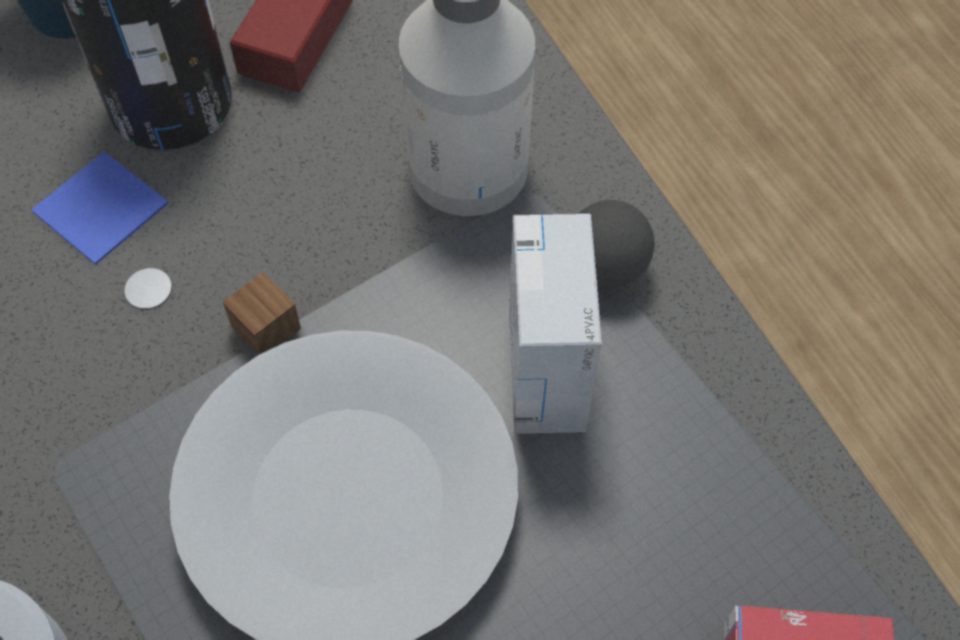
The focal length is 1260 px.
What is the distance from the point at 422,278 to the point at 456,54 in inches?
4.80

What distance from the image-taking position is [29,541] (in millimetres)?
558

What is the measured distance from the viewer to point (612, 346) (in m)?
0.60

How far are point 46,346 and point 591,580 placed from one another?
28.3cm

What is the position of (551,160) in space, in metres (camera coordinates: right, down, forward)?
(0.038, -0.084, 0.660)

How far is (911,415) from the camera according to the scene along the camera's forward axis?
151.0 centimetres

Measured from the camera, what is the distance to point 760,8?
1828 millimetres

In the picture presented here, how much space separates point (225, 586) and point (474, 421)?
0.13 meters

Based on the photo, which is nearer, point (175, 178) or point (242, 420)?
point (242, 420)

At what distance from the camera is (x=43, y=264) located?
24.75 inches

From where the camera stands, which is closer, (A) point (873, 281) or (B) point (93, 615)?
(B) point (93, 615)

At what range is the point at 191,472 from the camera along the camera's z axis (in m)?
0.55

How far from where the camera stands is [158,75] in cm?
60.8

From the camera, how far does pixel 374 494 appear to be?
0.56 m

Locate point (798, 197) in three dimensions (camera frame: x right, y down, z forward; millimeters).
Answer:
(422, -162, 1665)

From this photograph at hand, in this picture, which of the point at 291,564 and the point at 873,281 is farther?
the point at 873,281

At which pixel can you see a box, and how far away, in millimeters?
(553,322), 511 millimeters

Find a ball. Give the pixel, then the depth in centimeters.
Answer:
(619, 242), 58.7 centimeters

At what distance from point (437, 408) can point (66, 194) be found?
0.759 ft
